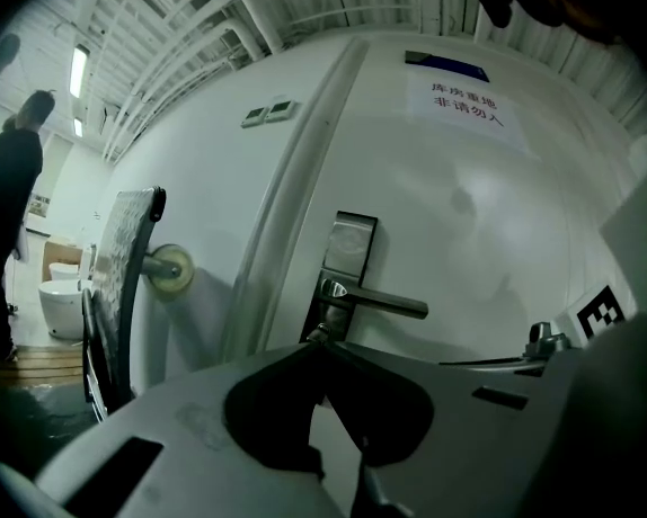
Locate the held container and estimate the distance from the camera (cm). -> I can't tell, because I don't see any held container.
Camera-to-point at x=377, y=287 range? (Unit: cm) -> 25.3 cm
Point to the lock. -> x=345, y=269
